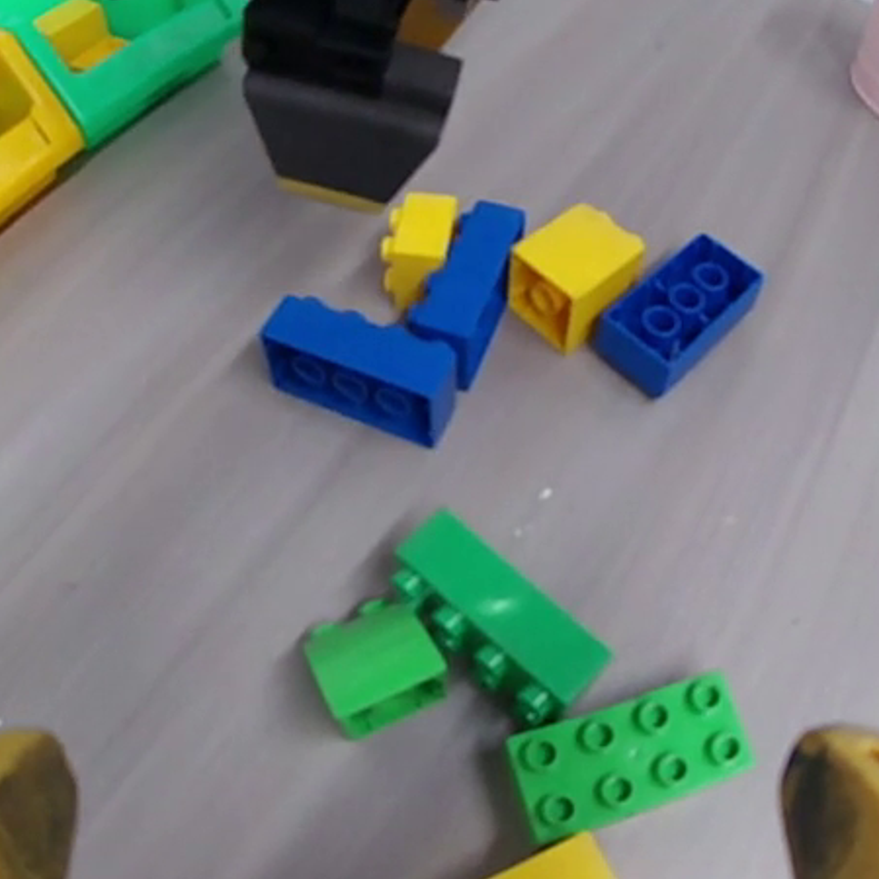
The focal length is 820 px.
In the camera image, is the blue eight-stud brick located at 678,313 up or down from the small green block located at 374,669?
up
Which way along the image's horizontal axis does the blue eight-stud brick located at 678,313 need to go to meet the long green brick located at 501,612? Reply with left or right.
left
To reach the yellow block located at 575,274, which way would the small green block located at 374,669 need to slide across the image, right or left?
right
